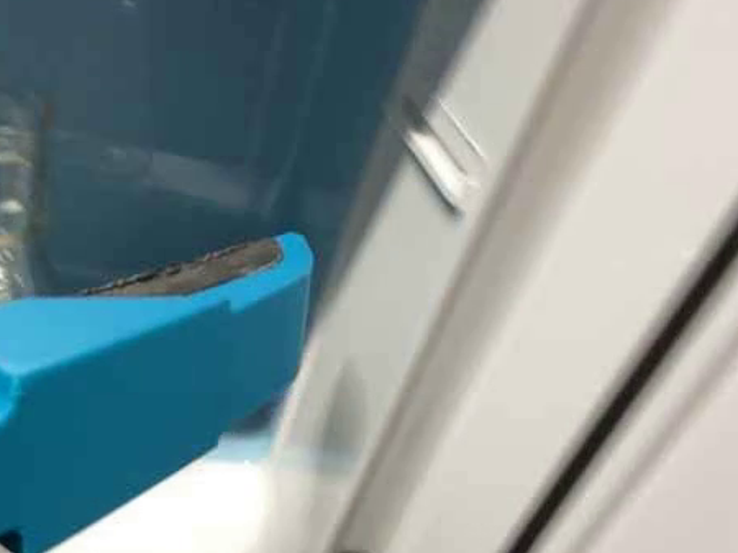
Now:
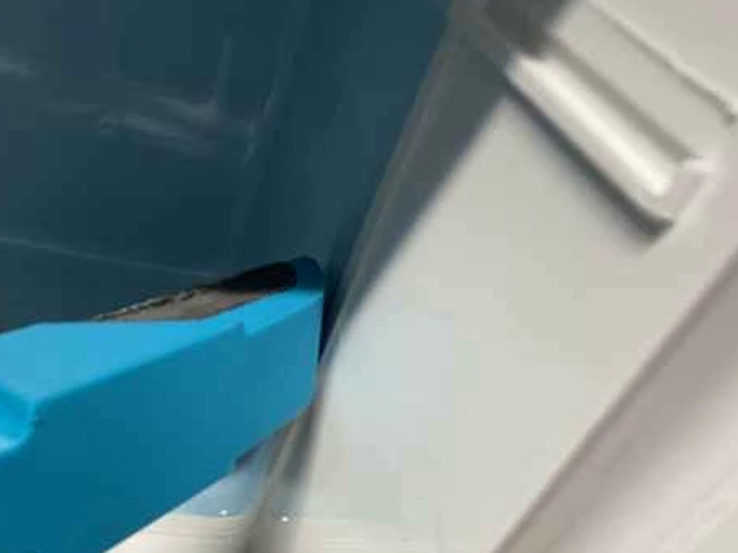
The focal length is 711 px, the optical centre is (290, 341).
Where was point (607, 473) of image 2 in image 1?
[448, 347]
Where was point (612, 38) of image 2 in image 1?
[446, 122]
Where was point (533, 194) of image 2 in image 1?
[416, 205]
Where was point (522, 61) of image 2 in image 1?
[412, 135]
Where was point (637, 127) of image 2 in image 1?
[452, 164]
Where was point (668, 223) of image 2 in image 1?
[459, 208]
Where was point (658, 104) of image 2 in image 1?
[459, 153]
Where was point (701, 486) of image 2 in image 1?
[489, 346]
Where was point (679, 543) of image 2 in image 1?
[482, 380]
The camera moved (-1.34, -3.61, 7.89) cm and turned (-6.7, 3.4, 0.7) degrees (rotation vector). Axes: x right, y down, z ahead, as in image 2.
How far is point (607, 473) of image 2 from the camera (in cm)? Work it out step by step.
In image 1: (448, 347)
Lens distortion: small
Corrected for the turn = (448, 347) rotated by (6.7, -3.4, -0.7) degrees = (405, 262)
Shift in y = 262 − 473 = -211 px
Pixels from centre = 262 − 341 = -79 px
Depth = (focal length × move down − pixels from centre × move ahead) / shift = (711 × (-3.61) − (-79) × 7.89) / (-211) = (-2566.71 − (-623.31)) / (-211) = -1943.4 / (-211) = 9.2 cm
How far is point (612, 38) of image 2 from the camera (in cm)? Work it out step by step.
In image 1: (446, 122)
Lens distortion: small
Corrected for the turn = (446, 122) rotated by (6.7, -3.4, -0.7) degrees = (405, 28)
Shift in x = 405 − 612 = -207 px
Pixels from centre = 405 − 290 = 115 px
Depth = (focal length × move right − pixels from centre × move ahead) / shift = (711 × (-1.34) − 115 × 7.89) / (-207) = (-952.74 − 907.35) / (-207) = -1860.09 / (-207) = 9.0 cm
